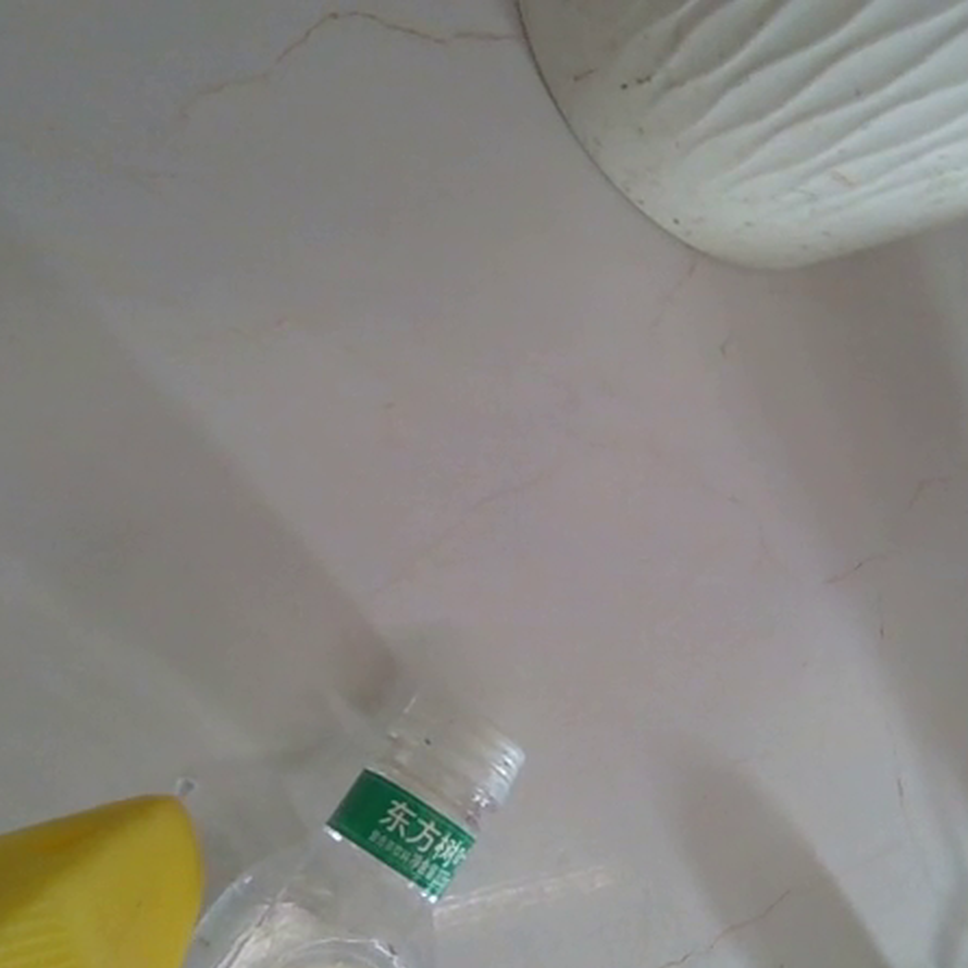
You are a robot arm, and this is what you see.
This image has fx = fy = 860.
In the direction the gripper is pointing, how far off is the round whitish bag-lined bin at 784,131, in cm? 21.9 cm
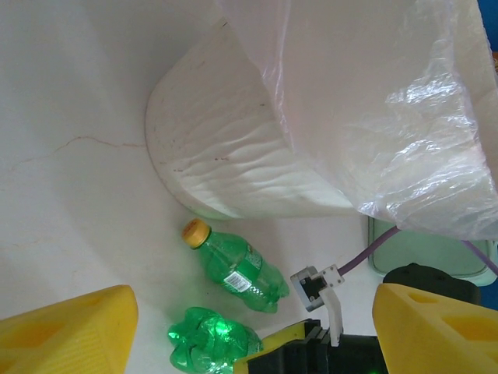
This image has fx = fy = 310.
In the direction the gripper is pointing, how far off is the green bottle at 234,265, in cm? 20.1 cm
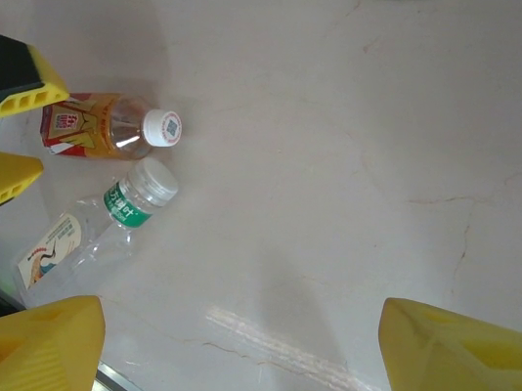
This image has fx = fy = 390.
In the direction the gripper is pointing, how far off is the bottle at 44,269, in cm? 18.2 cm
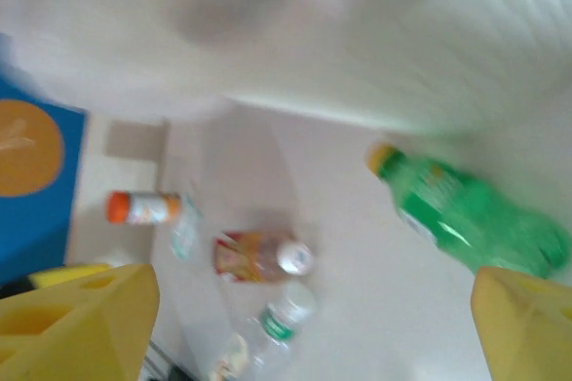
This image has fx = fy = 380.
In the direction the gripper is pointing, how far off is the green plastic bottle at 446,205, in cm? 14.6 cm
